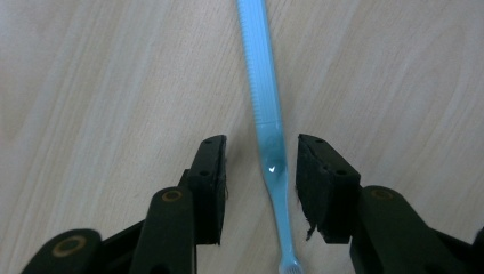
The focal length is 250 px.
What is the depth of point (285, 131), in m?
0.128
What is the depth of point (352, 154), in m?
0.129
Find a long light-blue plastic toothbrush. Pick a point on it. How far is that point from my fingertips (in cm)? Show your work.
Where the fingertips would meet: at (263, 153), depth ≈ 11.4 cm
Long light-blue plastic toothbrush: at (252, 13), depth ≈ 11.7 cm
Forward = object depth - fingertip depth = 11.7 - 11.4 = 0.3 cm
Right of the fingertips ≈ -0.5 cm
Down from the fingertips ≈ -6.6 cm
Total distance = sqrt(forward^2 + right^2 + down^2) = sqrt(0.3^2 + (-0.5)^2 + (-6.6)^2) = 6.6 cm
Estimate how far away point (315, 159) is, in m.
0.080
